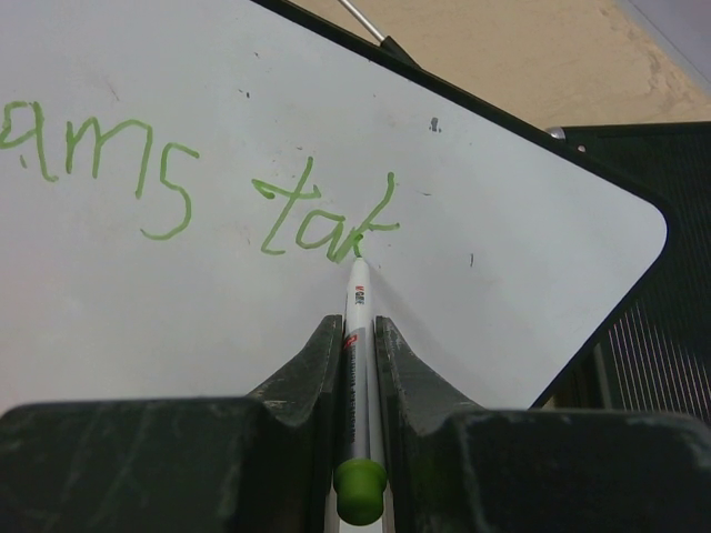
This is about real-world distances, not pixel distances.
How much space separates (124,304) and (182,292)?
0.103 ft

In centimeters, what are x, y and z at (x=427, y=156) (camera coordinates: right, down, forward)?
(2.6, -4.9, 18.3)

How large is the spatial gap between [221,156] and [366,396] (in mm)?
132

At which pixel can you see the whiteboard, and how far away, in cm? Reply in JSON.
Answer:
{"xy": [168, 322], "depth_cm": 21.7}

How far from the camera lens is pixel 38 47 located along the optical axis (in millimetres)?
170

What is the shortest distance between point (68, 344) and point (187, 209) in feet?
0.34

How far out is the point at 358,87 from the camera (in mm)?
172

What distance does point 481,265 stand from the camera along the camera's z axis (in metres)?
0.20

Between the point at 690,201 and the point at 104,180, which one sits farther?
the point at 690,201

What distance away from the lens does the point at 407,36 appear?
40.1 centimetres

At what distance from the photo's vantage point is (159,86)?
17.5 centimetres

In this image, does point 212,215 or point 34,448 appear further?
point 212,215

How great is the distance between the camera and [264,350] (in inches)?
8.70

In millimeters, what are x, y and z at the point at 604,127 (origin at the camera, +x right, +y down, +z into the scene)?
(186, -113, 335)

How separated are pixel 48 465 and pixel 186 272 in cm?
18.7

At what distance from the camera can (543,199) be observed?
18.8cm

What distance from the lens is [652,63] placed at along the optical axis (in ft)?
1.38

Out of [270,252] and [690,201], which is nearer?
[270,252]

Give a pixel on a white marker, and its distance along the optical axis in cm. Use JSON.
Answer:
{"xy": [358, 291], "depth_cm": 15.6}
